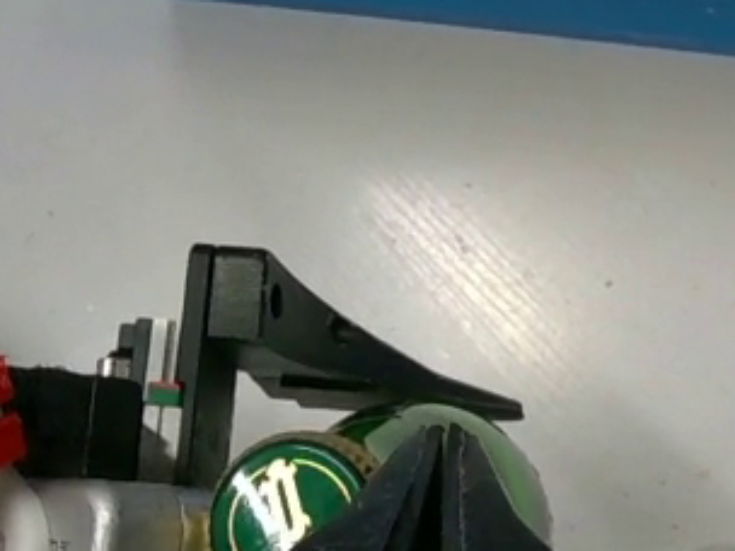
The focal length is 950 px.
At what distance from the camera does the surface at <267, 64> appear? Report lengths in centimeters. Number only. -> 53
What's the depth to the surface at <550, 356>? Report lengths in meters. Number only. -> 0.46
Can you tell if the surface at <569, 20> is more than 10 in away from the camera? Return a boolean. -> true
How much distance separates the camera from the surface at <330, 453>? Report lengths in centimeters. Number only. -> 15
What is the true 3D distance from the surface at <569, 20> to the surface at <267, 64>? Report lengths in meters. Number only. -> 0.16
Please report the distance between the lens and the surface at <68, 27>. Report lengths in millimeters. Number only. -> 554
